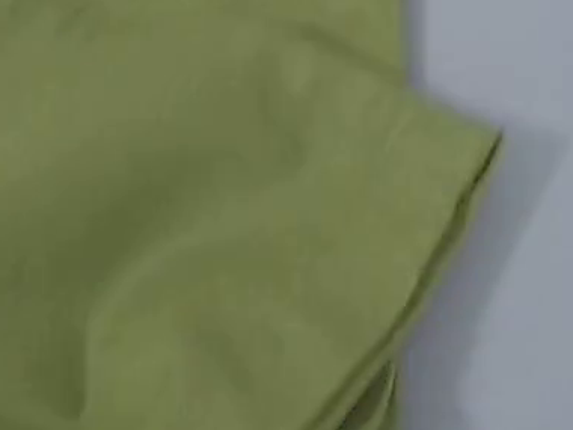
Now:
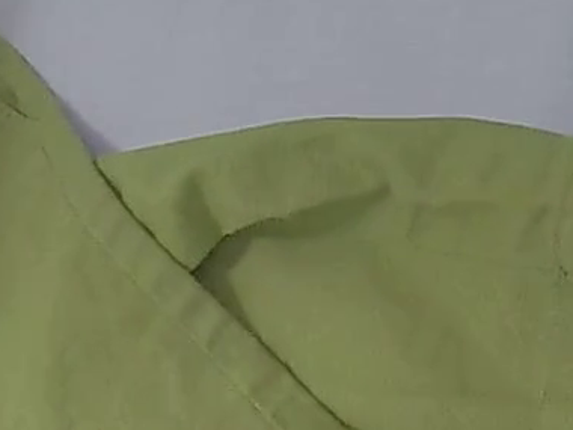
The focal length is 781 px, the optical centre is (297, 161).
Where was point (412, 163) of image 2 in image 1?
[143, 140]
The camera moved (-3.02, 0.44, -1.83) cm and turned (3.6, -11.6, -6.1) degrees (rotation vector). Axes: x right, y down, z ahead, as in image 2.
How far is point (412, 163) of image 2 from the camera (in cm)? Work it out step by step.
Same point in image 1: (143, 140)
Lens distortion: small
Corrected for the turn = (143, 140) rotated by (-3.6, 11.6, 6.1) degrees = (303, 181)
Parallax in x = 303 − 412 = -109 px
Pixels from centre = 303 − 297 = 6 px
Depth = (focal length × move right − pixels from centre × move ahead) ÷ parallax = (781 × (-3.02) − 6 × (-1.83)) ÷ (-109) = (-2358.62 − (-10.98)) ÷ (-109) = -2347.64 ÷ (-109) = 21.5 cm
